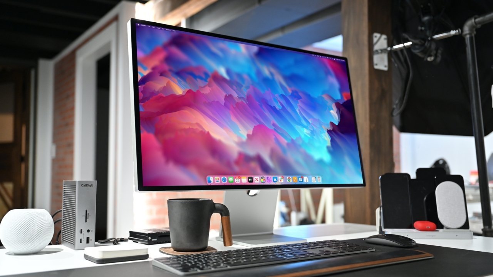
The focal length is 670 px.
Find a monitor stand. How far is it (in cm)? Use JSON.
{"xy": [254, 219], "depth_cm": 160.3}
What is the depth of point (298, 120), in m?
1.601
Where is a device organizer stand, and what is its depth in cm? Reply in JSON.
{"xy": [416, 204], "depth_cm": 171.8}
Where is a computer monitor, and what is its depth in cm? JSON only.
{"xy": [238, 121], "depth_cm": 150.9}
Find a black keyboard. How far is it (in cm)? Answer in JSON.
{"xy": [257, 257], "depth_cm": 125.6}
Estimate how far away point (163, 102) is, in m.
1.427
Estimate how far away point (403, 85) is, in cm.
236.3
